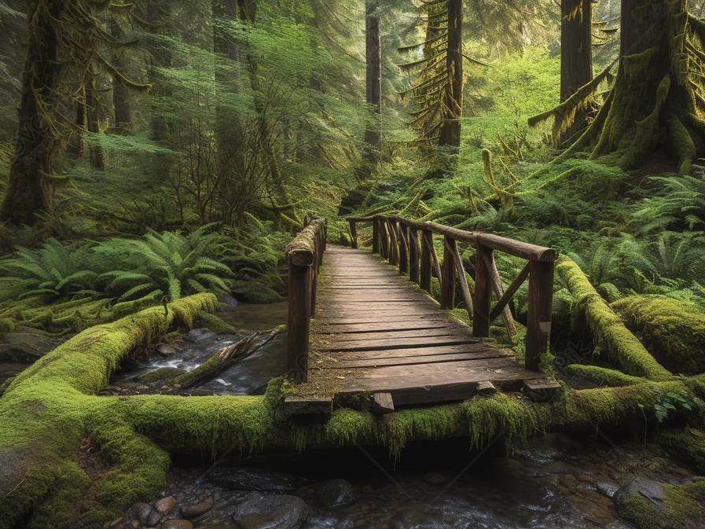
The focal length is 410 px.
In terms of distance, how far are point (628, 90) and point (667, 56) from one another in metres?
0.86

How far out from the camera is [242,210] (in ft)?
36.6

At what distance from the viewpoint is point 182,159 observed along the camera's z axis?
10482 mm

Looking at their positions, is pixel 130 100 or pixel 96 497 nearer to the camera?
pixel 96 497

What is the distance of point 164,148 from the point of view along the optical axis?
9080 mm

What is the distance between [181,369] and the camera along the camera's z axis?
5073 mm

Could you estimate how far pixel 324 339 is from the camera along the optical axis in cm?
411

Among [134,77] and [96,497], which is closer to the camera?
[96,497]

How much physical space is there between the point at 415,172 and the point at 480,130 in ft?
11.1

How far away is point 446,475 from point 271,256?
7390 millimetres

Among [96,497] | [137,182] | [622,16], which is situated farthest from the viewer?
[137,182]

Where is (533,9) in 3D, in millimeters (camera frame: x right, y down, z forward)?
(7058, -9924, 15512)

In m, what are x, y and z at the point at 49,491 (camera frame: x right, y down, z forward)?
(-1.79, 1.36, 2.62)

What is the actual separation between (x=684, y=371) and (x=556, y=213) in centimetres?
484

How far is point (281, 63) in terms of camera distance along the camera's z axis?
9.71m

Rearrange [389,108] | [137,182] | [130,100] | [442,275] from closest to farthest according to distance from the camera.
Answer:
[442,275], [137,182], [130,100], [389,108]

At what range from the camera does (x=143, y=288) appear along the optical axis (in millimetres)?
7425

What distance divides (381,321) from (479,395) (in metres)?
1.93

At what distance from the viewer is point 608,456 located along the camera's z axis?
3.15m

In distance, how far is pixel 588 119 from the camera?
10347 mm

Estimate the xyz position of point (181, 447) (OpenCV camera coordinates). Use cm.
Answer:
(-122, 133, 310)

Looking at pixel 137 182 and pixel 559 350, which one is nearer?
pixel 559 350

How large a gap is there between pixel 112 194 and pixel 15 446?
31.3 feet
